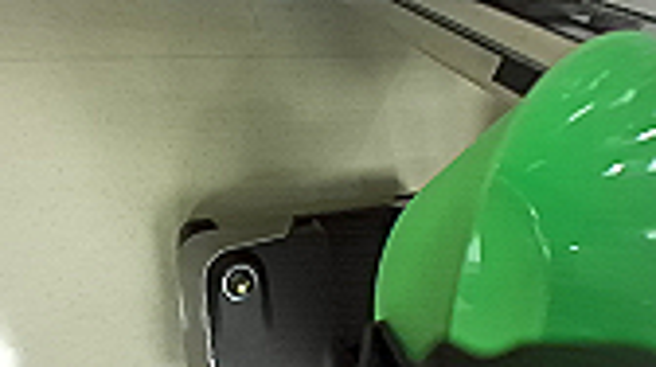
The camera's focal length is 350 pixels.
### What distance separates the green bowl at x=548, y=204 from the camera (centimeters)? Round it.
19 centimeters.

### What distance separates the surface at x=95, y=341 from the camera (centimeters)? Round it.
72 centimeters.

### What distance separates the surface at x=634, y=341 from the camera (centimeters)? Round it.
17 centimeters.

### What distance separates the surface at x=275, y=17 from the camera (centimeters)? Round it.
92 centimeters.

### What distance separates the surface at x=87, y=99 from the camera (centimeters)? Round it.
73 centimeters.

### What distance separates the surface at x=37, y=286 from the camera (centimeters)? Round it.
69 centimeters.

